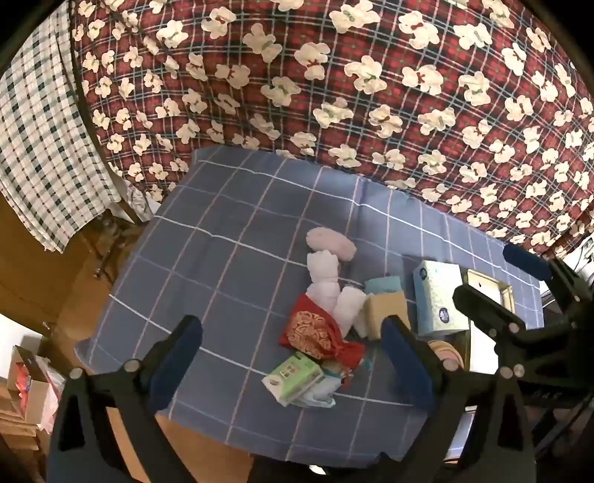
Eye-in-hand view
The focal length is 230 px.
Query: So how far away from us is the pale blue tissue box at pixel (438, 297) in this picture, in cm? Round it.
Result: 32 cm
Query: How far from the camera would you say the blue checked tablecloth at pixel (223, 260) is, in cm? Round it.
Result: 36 cm
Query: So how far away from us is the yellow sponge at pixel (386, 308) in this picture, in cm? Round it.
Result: 28 cm
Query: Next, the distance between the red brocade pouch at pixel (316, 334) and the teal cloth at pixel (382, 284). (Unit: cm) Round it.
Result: 16 cm
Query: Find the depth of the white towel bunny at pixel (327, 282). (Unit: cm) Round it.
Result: 32 cm
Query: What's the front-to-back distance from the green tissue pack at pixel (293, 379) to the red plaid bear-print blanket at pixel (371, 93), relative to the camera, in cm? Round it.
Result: 6 cm
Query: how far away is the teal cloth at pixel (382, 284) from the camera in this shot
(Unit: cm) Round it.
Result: 36 cm
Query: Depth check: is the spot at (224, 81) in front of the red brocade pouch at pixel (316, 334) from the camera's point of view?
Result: Nope
